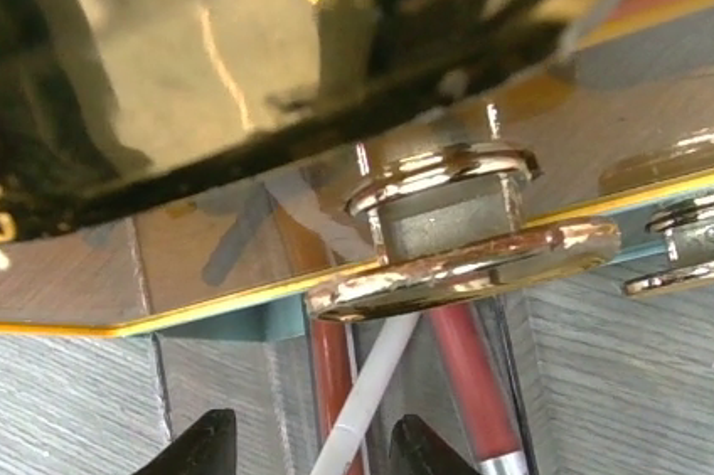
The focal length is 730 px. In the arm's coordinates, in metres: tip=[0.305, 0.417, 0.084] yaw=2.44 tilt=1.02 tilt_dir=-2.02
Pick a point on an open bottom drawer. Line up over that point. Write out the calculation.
Open bottom drawer: at (207, 366)
Spot straight below the gripper: (400, 423)
Error right in the picture ~ -0.064 m
Error up in the picture ~ 0.018 m
Picture right, in the arm's axes = (cos(yaw), sin(yaw)) = (cos(2.44), sin(2.44)) = (-0.764, 0.645)
Picture up, in the arm's axes = (-sin(yaw), cos(yaw)) = (-0.645, -0.764)
Move = error right * picture right + error up * picture up = -0.064 * (-0.764, 0.645) + 0.018 * (-0.645, -0.764) = (0.037, -0.055) m
Target = tip + move = (0.305, 0.417) + (0.037, -0.055) = (0.342, 0.362) m
Length of the move = sqrt(0.037**2 + (-0.055)**2) = 0.066 m
Lined up to begin with (within 0.02 m)? 0.066 >= 0.02, so no
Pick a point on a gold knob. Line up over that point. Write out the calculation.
Gold knob: at (452, 240)
Spot straight below the gripper: (400, 423)
Error right in the picture ~ 0.042 m
Error up in the picture ~ 0.025 m
Picture right, in the arm's axes = (cos(yaw), sin(yaw)) = (cos(2.44), sin(2.44)) = (-0.764, 0.645)
Picture up, in the arm's axes = (-sin(yaw), cos(yaw)) = (-0.645, -0.764)
Move = error right * picture right + error up * picture up = 0.042 * (-0.764, 0.645) + 0.025 * (-0.645, -0.764) = (-0.048, 0.008) m
Target = tip + move = (0.305, 0.417) + (-0.048, 0.008) = (0.257, 0.425) m
Length of the move = sqrt((-0.048)**2 + 0.008**2) = 0.049 m
Lined up to begin with (within 0.02 m)? 0.049 >= 0.02, so no
